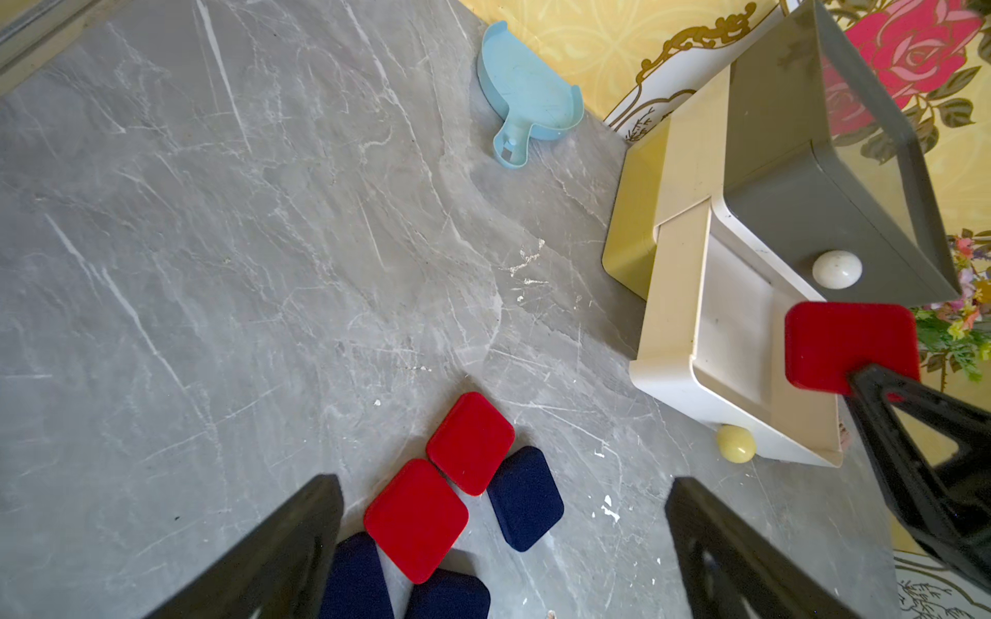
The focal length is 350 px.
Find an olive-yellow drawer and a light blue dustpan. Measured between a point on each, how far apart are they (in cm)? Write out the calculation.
Olive-yellow drawer: pixel (633, 225), depth ≈ 38.7 cm
Light blue dustpan: pixel (530, 91), depth ≈ 42.1 cm
Difference in the image plane ≈ 19.4 cm
Depth difference = 42.1 − 38.7 = 3.4 cm
Straight-line distance = √(difference in the image plane² + depth difference²) = √(19.4² + 3.4²) = 19.7 cm
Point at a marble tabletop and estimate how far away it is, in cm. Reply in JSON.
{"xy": [214, 269], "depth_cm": 23.8}
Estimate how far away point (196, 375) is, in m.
0.220
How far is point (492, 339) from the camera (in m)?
0.322
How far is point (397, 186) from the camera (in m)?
0.316
